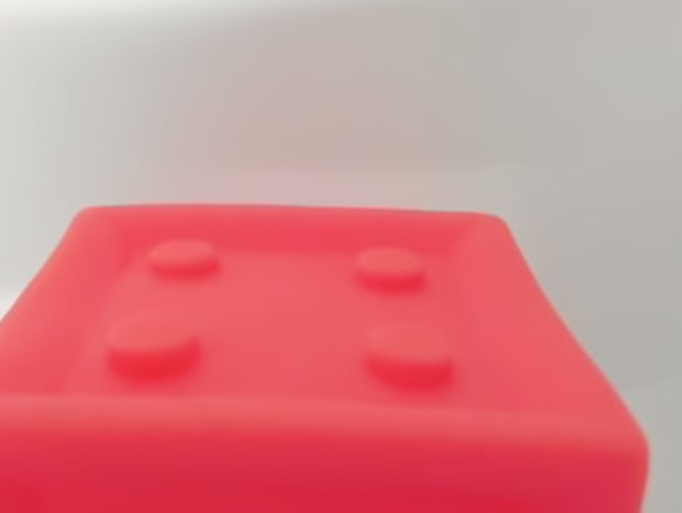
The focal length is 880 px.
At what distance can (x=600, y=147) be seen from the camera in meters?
0.146

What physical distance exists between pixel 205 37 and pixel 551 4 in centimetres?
5.5

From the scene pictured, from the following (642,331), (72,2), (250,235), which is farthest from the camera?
(642,331)

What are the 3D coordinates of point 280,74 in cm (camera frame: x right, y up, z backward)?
(-1.0, 2.9, -14.1)

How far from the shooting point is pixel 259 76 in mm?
141

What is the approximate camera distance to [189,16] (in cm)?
13.7

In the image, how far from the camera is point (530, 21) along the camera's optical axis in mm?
140

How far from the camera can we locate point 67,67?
0.139 m

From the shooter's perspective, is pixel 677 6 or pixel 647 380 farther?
pixel 647 380

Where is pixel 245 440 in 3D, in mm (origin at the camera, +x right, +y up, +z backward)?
(-7, -14, -67)

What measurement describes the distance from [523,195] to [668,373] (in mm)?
42

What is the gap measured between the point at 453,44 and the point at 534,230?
0.112ft

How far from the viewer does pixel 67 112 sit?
141 millimetres

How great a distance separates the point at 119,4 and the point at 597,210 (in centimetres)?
8.5

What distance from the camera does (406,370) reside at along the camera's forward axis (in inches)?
2.89

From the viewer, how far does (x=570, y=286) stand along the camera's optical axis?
0.154 m

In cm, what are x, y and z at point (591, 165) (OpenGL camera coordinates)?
(4.1, 1.5, -14.7)

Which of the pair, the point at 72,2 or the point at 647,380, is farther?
the point at 647,380

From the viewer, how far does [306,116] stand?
14.3 centimetres

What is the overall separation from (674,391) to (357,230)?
8.6cm

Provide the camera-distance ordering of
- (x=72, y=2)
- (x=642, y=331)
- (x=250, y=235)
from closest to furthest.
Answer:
1. (x=250, y=235)
2. (x=72, y=2)
3. (x=642, y=331)
